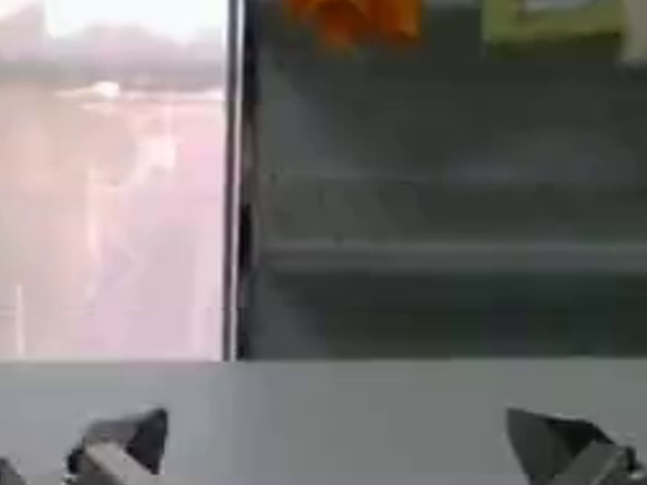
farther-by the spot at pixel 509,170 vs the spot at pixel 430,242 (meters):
0.36
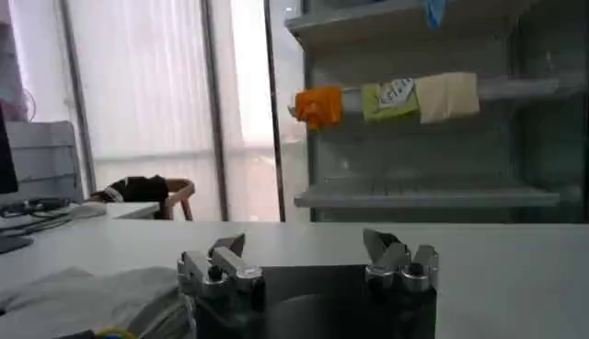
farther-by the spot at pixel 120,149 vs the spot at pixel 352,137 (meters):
0.79
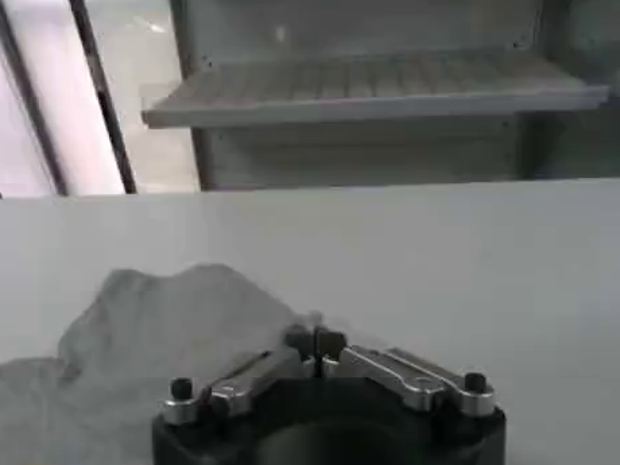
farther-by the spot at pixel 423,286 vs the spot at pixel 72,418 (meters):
0.07
